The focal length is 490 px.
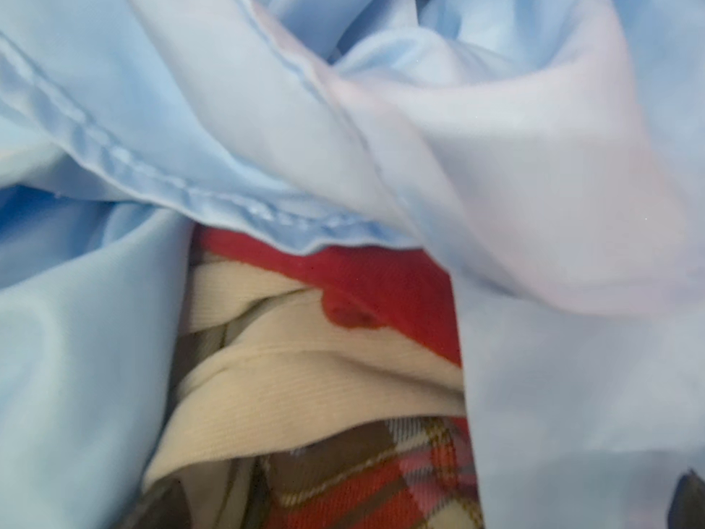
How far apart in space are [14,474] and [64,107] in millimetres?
58

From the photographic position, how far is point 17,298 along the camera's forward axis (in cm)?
9.4

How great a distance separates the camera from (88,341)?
0.096 metres

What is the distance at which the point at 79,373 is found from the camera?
0.311ft

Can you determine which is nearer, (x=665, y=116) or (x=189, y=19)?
(x=189, y=19)

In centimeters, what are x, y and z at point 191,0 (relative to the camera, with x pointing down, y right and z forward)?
(-3.4, -2.1, 6.8)

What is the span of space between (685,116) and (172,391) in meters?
0.119

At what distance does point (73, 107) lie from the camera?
0.303ft

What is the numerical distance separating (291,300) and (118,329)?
0.032 metres

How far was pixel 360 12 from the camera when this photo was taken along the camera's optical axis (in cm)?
11.5

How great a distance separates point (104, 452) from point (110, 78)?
6.4cm

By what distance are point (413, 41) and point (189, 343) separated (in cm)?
7.8

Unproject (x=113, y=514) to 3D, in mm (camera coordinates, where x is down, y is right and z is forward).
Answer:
(40, -40, 95)

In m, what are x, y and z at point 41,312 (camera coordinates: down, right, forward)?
(0.007, -0.053, 0.094)

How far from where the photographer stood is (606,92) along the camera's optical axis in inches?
2.73

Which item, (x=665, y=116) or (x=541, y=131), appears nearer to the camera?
(x=541, y=131)

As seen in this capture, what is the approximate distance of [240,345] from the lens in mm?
106

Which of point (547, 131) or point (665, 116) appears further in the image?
point (665, 116)

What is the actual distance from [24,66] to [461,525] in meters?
0.115

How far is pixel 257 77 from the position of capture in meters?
0.063

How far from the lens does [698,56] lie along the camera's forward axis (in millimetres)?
93
